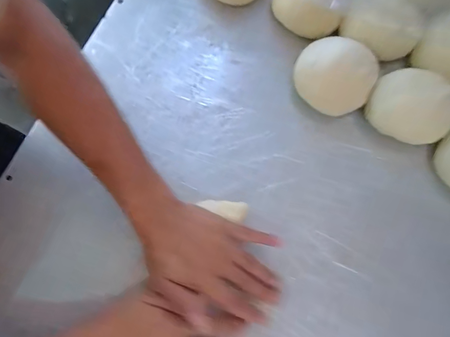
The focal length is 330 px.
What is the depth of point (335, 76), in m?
0.37
